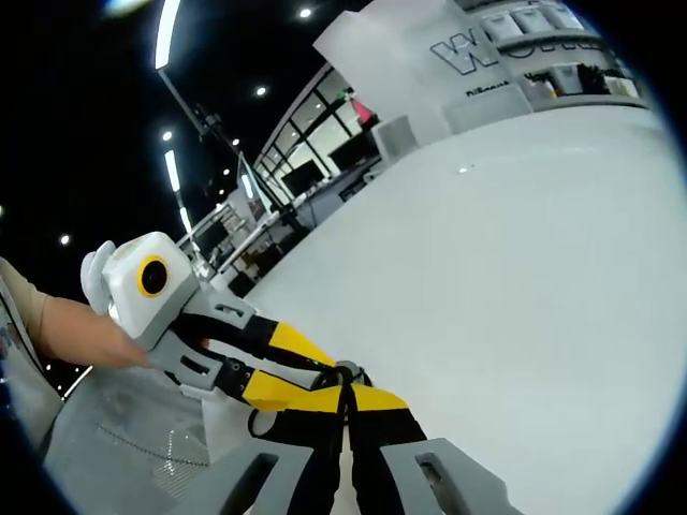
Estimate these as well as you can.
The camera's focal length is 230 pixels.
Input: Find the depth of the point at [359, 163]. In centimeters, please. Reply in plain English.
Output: In camera coordinates, the point at [359, 163] has a depth of 231.4 cm.
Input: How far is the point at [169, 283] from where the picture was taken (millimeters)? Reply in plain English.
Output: The point at [169, 283] lies at roughly 119 mm from the camera.
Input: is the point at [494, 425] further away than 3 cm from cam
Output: yep
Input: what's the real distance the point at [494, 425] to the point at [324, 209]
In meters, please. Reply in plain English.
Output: Measured in 3D, the distance from the point at [494, 425] to the point at [324, 209] is 2.162 m.
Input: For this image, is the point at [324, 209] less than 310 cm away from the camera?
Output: yep
